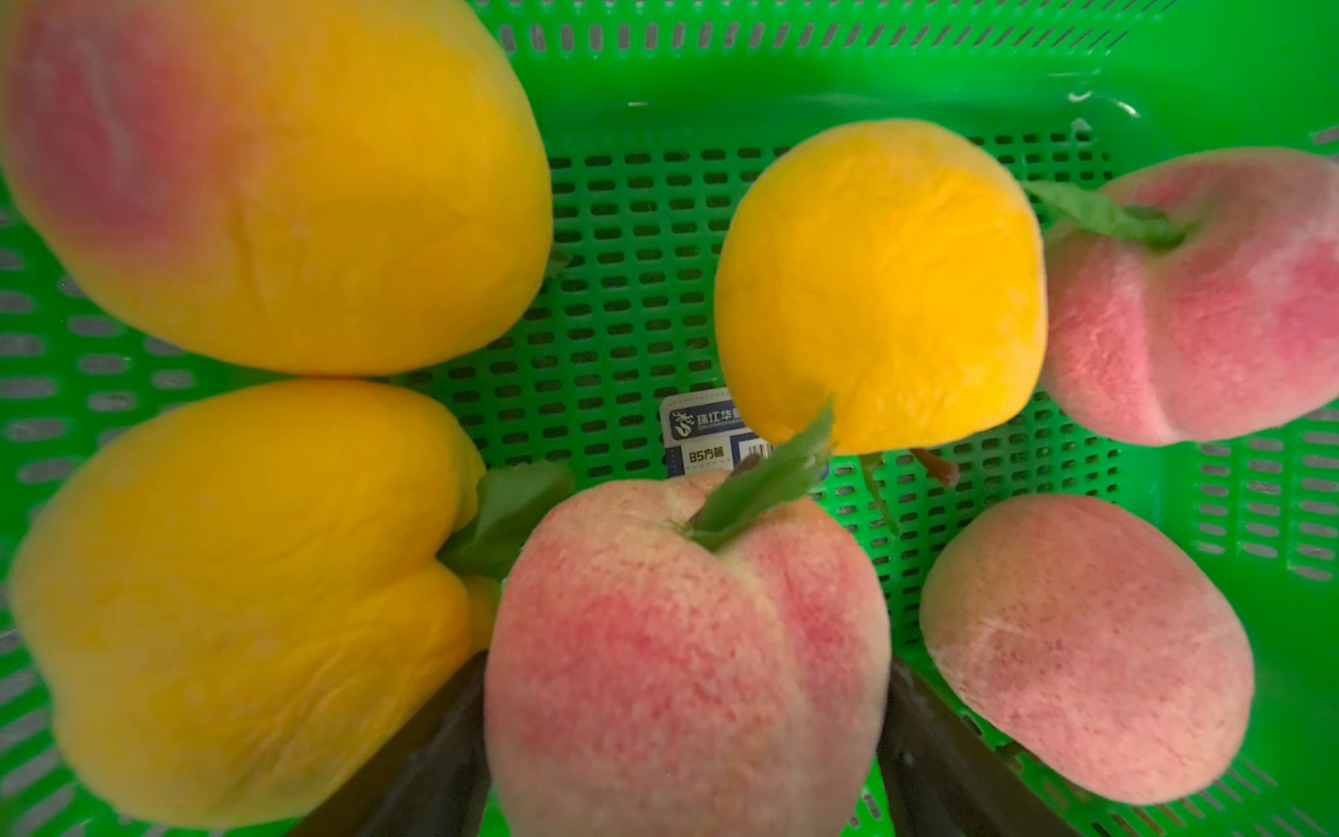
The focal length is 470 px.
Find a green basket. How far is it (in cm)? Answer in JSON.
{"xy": [676, 91], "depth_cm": 13.6}
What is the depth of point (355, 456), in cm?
8.1
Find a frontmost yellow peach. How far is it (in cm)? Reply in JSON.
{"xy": [276, 172], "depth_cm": 6.5}
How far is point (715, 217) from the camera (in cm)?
14.3
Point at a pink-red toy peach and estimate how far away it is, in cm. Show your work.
Position in the image: (1192, 347)
Opposite edges: (1190, 155), (1190, 439)
Size in the image = 439 - 155 = 284 px
Actual size ≈ 7.7 cm
Distance = focal length × actual size / size in the image = 470 × 7.7 / 284 = 12.7 cm
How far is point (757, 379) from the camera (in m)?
0.100
